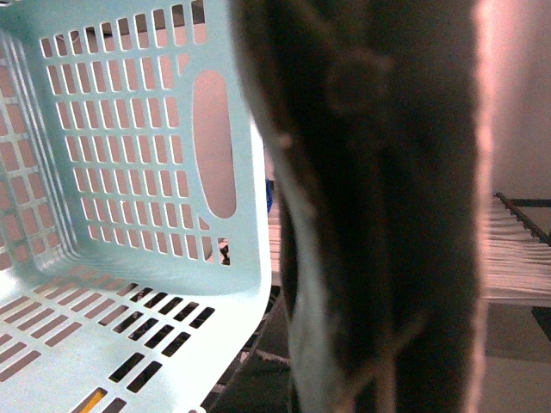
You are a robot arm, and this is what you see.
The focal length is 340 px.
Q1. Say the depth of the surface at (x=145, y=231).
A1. 30.2 centimeters

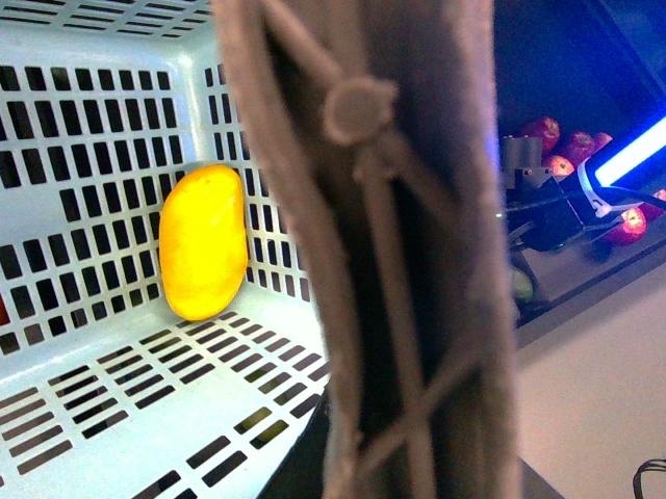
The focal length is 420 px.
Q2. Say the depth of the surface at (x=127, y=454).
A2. 22.0 centimeters

